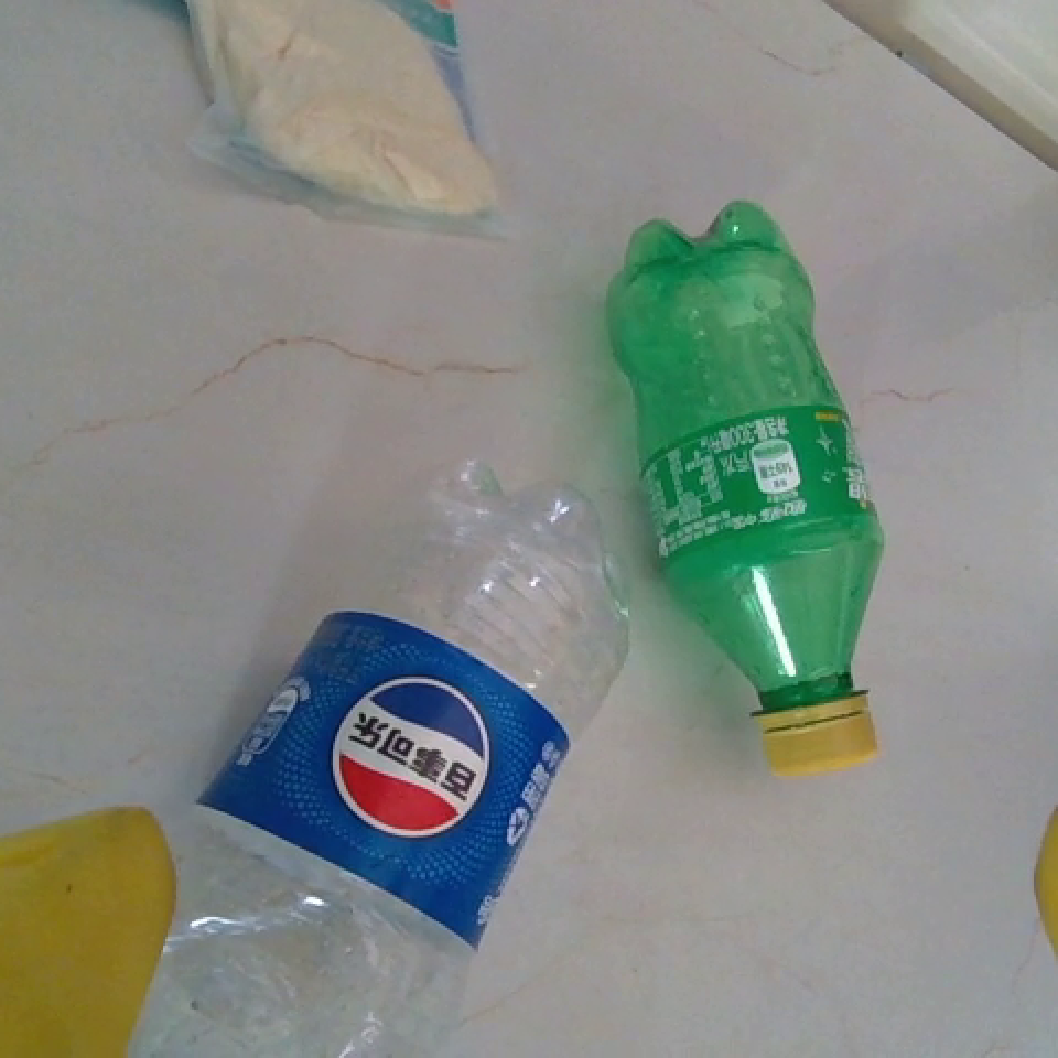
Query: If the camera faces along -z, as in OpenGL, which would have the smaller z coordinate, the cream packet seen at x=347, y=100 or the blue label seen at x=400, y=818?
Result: The cream packet
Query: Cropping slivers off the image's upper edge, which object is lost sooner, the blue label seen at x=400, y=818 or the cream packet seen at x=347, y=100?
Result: The cream packet
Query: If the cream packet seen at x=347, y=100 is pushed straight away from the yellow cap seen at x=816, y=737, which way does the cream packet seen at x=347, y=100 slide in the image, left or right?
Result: Left
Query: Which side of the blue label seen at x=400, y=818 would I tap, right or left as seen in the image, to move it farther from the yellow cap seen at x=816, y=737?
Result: Right
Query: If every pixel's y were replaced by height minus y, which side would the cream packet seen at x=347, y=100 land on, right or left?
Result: Left
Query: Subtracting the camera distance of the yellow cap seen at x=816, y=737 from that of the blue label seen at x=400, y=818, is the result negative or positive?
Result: Negative
